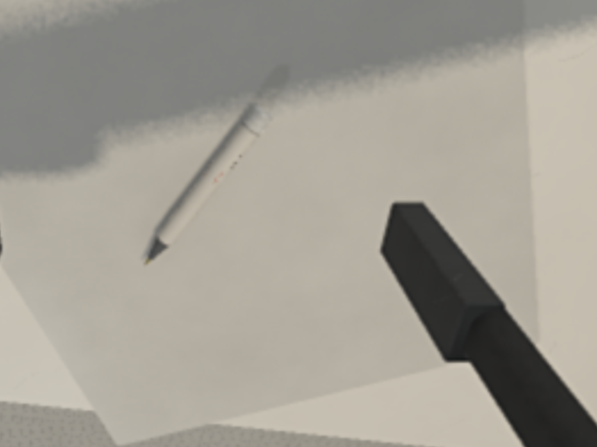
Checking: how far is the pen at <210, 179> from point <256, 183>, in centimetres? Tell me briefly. Around 2.8 cm.
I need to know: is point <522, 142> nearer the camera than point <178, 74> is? No.
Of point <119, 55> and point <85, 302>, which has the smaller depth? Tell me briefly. Point <119, 55> sits closer.
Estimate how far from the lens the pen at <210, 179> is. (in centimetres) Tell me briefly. Around 26.0 cm.
